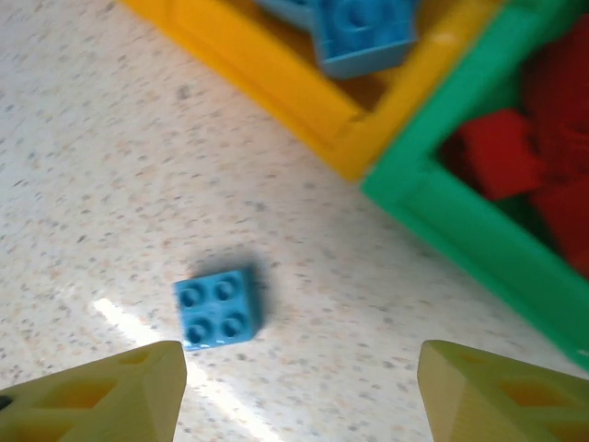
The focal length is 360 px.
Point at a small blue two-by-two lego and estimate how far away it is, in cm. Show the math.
Pixel: (218, 308)
Edges: (178, 315), (263, 299)
Span in the image = sqrt((263 - 178)**2 + (315 - 299)**2) = 86 px
Actual span ~ 4.0 cm
Depth = focal length * actual span / span in the image = 360 * 4.0 / 86 = 16.7 cm
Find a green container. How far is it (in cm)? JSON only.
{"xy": [479, 239], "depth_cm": 12.7}
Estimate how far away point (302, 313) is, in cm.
17.5
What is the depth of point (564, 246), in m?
0.124
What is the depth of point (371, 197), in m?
0.139
